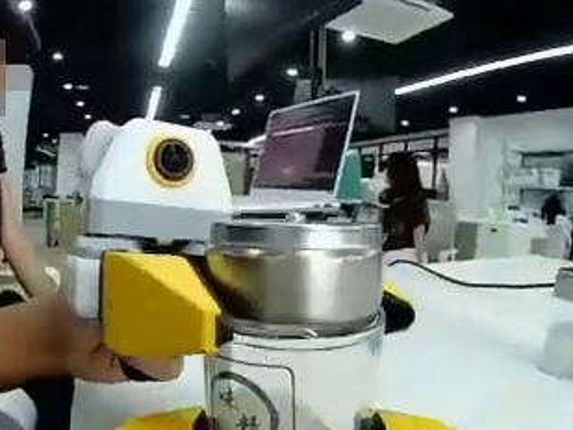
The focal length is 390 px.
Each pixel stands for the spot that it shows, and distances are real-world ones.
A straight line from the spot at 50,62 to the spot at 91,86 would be 38.3 inches long.
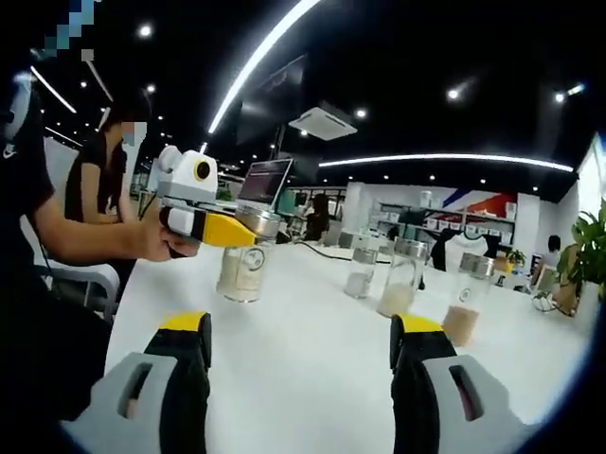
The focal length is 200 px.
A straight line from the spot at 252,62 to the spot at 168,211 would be 97.1 inches long.
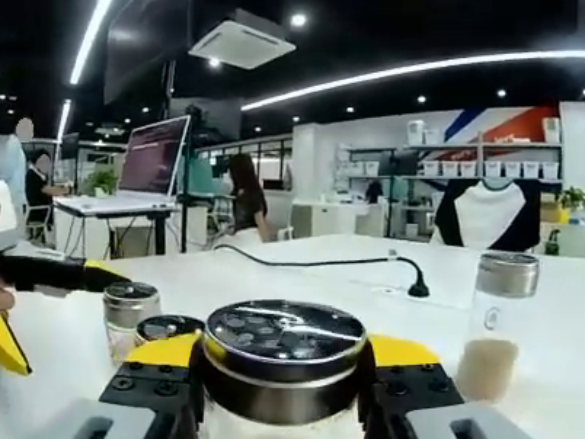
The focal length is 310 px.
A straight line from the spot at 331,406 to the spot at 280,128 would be 241.2 inches long.
